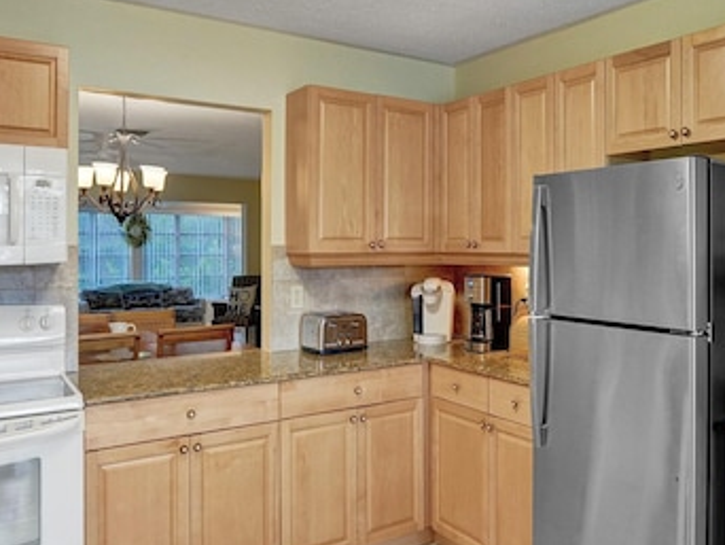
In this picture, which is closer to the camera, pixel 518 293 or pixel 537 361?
pixel 537 361

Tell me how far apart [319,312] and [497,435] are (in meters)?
1.16

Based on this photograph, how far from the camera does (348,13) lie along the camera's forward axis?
124 inches

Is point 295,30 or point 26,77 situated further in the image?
point 295,30

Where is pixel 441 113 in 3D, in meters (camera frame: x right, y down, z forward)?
(0.42, -0.83, 3.56)

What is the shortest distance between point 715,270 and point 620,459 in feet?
2.14

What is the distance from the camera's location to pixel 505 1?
289 cm

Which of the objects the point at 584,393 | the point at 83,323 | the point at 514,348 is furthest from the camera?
the point at 83,323

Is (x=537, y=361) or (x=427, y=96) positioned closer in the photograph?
(x=537, y=361)

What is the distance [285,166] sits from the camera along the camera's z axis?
3.50 metres

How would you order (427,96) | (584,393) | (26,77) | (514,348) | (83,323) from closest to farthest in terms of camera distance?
(584,393), (26,77), (514,348), (427,96), (83,323)

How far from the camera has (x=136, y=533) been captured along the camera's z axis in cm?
263

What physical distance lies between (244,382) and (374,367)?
0.57 metres

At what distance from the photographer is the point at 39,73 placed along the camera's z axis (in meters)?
2.69

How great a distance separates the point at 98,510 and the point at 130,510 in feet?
0.34

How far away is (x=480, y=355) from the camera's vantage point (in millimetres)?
3194

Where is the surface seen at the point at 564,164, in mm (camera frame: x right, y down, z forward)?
(846, -450, 2776)

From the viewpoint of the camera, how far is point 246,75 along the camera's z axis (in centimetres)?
344

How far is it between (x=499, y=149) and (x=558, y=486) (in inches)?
61.3

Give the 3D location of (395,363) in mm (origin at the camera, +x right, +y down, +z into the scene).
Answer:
(162, 411, 3137)

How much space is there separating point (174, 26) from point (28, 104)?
0.84 m

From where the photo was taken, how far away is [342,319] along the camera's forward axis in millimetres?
3382

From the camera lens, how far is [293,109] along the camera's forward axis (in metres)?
3.44
